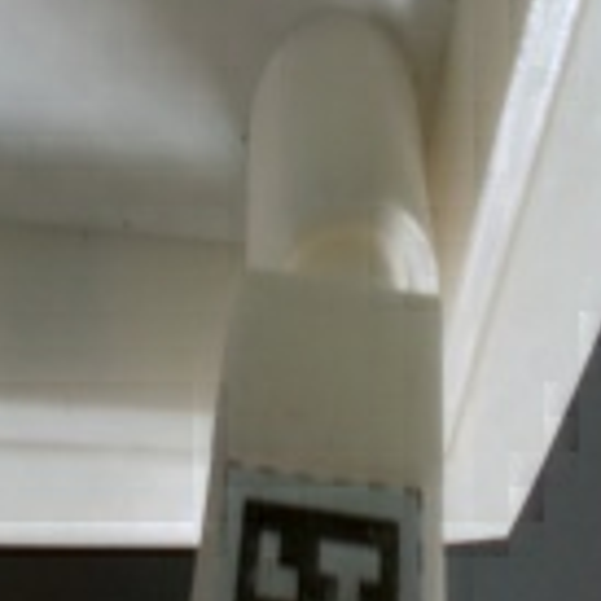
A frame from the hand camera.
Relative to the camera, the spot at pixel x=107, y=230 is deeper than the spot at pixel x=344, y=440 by 5cm.
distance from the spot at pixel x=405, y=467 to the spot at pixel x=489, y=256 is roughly 4cm
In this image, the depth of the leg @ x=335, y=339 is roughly 10cm.
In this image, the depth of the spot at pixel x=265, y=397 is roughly 9cm.
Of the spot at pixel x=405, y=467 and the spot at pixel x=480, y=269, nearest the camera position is the spot at pixel x=405, y=467.
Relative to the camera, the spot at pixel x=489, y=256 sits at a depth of 12cm.
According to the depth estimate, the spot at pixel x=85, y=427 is 13cm from the camera.
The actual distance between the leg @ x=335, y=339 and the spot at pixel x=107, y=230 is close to 6cm.
